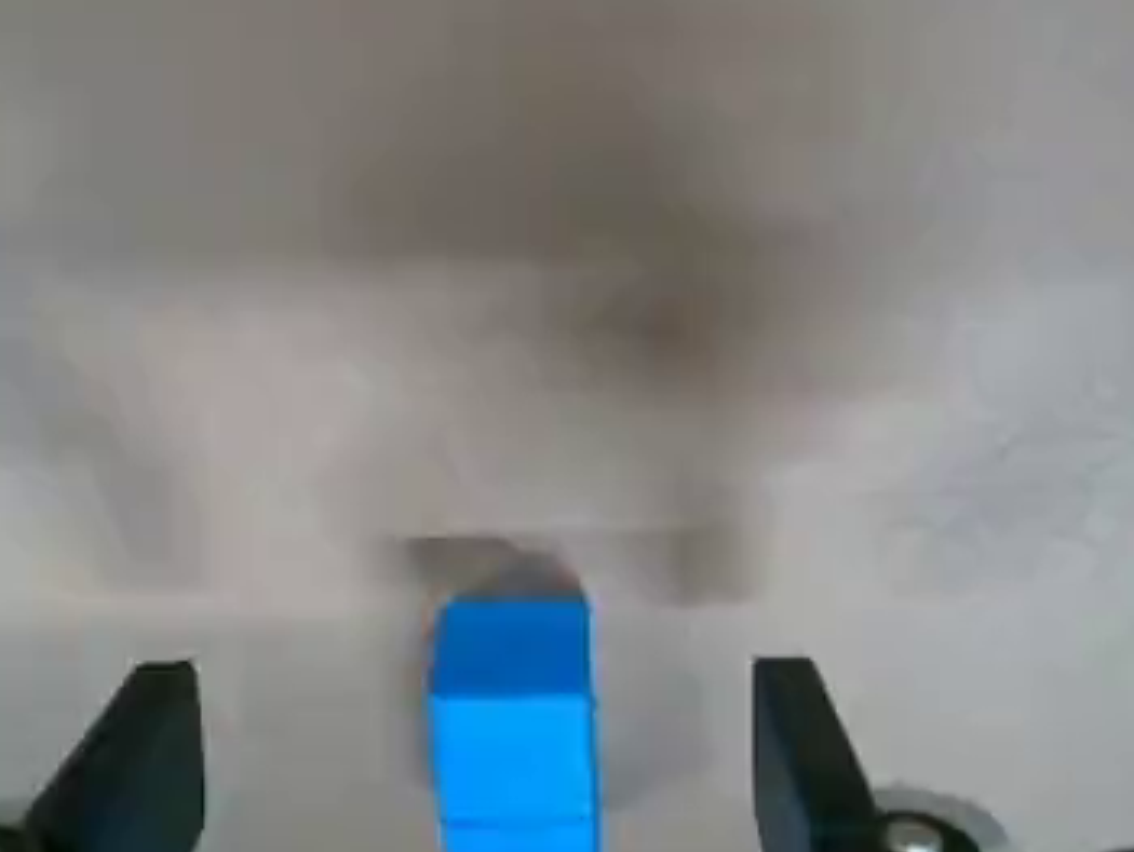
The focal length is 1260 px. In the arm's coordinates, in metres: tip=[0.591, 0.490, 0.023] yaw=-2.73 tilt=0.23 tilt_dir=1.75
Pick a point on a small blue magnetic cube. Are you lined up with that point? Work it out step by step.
Small blue magnetic cube: pixel (507, 762)
Where the gripper would land: (486, 691)
Offset right in the picture ≈ 0.003 m
Offset up in the picture ≈ -0.003 m
Picture right, in the arm's axes = (cos(yaw), sin(yaw)) = (cos(-2.73), sin(-2.73)) = (-0.916, -0.400)
Picture up, in the arm's axes = (-sin(yaw), cos(yaw)) = (0.400, -0.916)
Move = offset right * picture right + offset up * picture up = 0.003 * (-0.916, -0.400) + (-0.003) * (0.400, -0.916) = (-0.004, 0.002) m
New position = tip + move = (0.591, 0.490) + (-0.004, 0.002) = (0.587, 0.492) m
Length of the move = sqrt((-0.004)^2 + 0.002^2) = 0.004 m
Lined up (within 0.02 m)? 0.004 < 0.02, so yes
